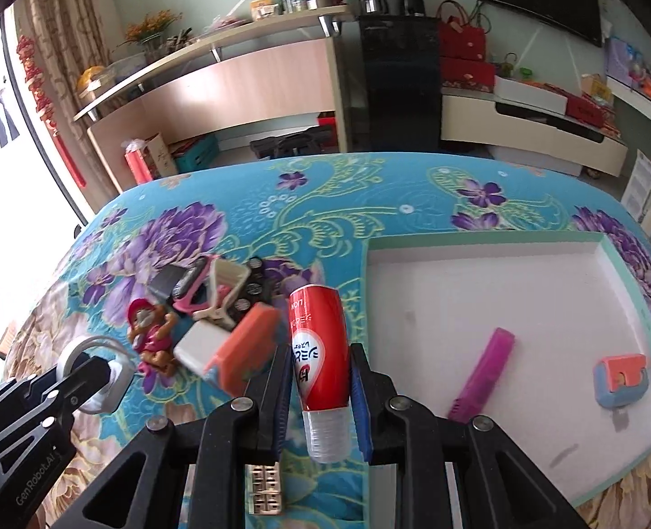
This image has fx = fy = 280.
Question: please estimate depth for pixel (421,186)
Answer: 31.6 centimetres

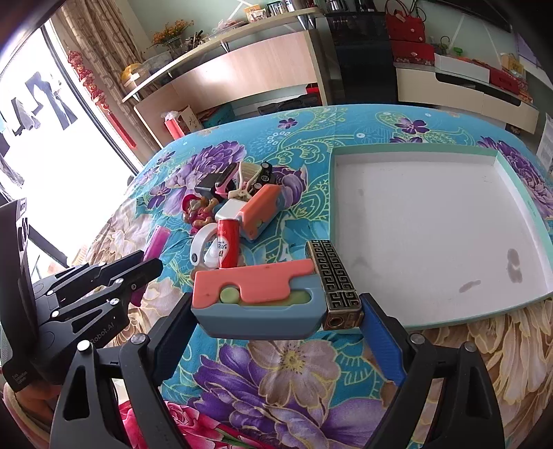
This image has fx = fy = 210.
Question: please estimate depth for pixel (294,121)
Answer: 38.6 centimetres

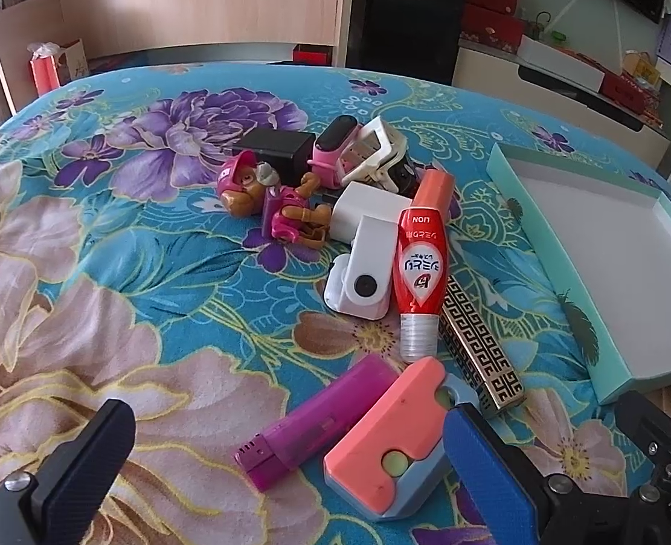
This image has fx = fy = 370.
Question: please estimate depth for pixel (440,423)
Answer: 13.8 centimetres

